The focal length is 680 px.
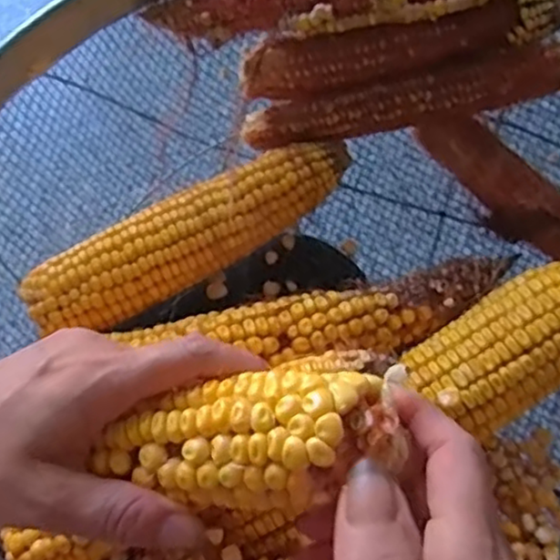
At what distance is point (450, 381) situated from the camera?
32.0 centimetres

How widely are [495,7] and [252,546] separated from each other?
0.288 metres

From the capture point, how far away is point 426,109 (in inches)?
14.19

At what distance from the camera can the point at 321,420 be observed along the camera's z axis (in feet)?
0.715

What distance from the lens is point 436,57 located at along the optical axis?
356 mm

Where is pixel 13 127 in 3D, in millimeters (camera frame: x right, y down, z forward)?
(-144, -82, 357)

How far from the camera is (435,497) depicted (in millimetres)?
212

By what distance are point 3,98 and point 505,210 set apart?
0.270 m

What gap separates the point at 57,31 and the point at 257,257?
6.35 inches

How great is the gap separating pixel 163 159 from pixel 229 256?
80mm

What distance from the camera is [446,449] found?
22.0 centimetres

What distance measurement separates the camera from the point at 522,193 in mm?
358

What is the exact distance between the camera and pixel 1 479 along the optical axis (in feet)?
0.724

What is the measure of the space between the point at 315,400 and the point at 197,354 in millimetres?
47

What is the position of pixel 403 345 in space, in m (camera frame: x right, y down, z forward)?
(0.063, 0.033, 0.348)

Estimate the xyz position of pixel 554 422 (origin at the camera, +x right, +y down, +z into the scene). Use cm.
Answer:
(14.1, 7.4, 35.9)

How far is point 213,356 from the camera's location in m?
0.243

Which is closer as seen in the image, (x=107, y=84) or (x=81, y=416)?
(x=81, y=416)

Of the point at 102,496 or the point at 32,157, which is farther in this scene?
the point at 32,157

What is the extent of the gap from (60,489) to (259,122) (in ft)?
0.783

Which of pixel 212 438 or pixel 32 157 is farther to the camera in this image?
pixel 32 157
